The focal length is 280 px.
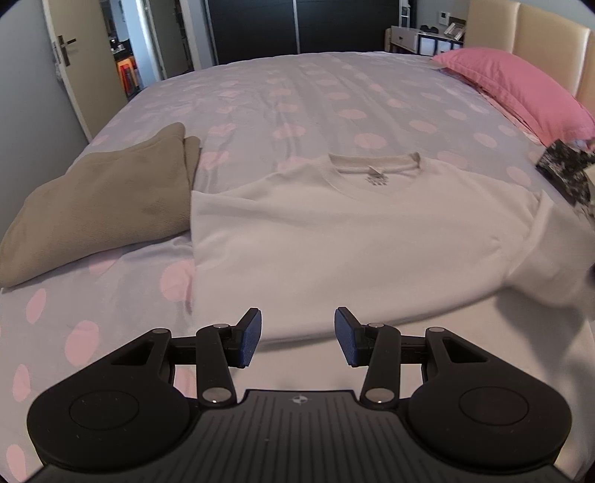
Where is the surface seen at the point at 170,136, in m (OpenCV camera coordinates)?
(-0.252, -0.220, 0.478)

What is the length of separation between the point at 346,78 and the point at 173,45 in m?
3.735

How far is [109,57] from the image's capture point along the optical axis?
63.11 inches

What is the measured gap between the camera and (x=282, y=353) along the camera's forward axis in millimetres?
271

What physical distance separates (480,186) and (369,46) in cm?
227.1

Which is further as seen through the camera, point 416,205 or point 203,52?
point 203,52

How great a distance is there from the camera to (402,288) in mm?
306

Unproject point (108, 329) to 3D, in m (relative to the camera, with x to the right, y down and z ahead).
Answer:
(-0.253, 0.110, 0.296)

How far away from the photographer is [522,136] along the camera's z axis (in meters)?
0.599

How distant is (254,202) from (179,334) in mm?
198

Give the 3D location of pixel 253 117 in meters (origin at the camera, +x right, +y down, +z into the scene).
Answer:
(-0.114, -0.333, 0.654)

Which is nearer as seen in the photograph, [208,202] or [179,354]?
[179,354]

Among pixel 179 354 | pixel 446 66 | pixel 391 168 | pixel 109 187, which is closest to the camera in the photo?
pixel 179 354

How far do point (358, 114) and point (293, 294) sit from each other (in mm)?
537

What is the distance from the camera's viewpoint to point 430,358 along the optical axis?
0.258 ft

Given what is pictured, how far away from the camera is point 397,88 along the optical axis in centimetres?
79.9

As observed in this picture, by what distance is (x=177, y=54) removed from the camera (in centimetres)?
312.5

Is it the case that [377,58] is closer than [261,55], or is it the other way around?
[377,58]

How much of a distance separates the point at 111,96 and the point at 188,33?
868 millimetres

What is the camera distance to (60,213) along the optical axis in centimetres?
35.4

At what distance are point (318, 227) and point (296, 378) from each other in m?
0.202

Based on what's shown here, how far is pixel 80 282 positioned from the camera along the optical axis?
1.141 feet

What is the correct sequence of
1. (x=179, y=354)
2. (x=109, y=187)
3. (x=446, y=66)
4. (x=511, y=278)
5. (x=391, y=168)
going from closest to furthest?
(x=179, y=354) < (x=511, y=278) < (x=109, y=187) < (x=391, y=168) < (x=446, y=66)
